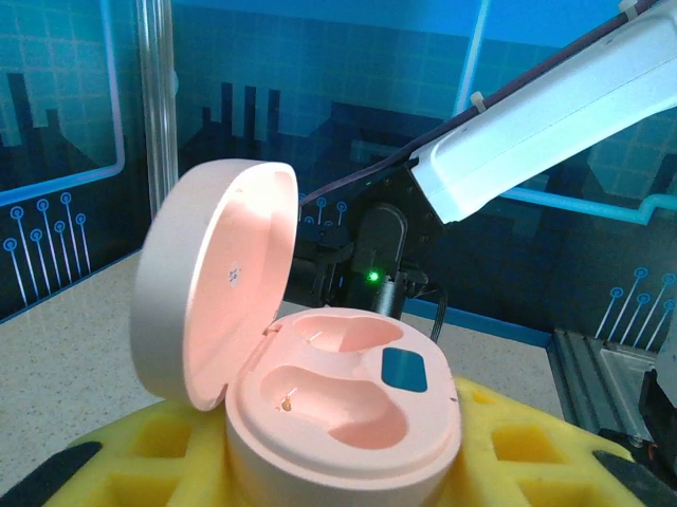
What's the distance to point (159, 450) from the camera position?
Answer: 7.1 centimetres
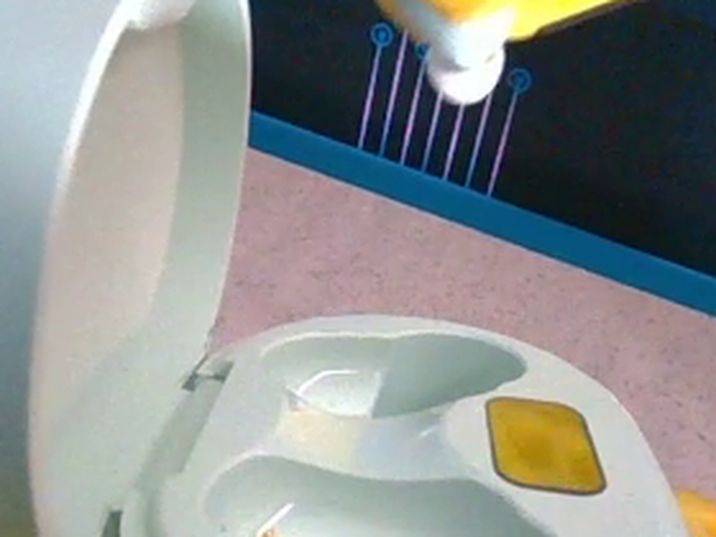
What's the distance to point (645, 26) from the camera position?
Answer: 64.9 centimetres
